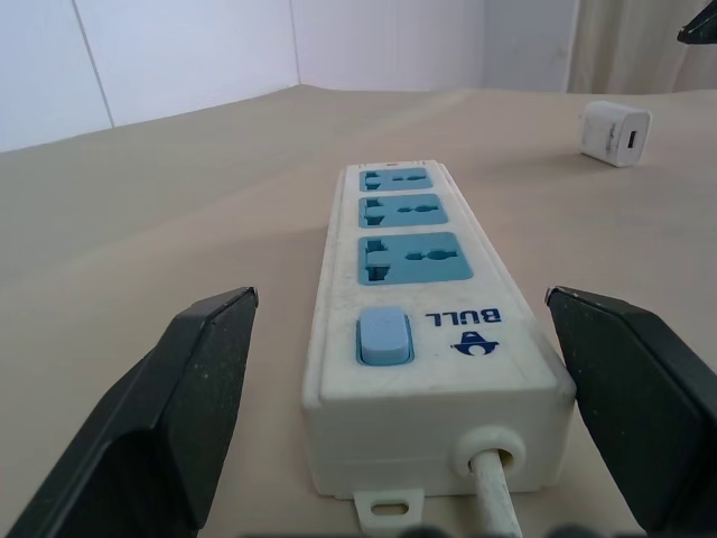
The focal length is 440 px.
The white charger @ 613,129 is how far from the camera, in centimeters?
29.7 centimeters

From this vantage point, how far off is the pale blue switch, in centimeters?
9.6 centimeters

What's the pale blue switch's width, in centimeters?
1.1 centimeters

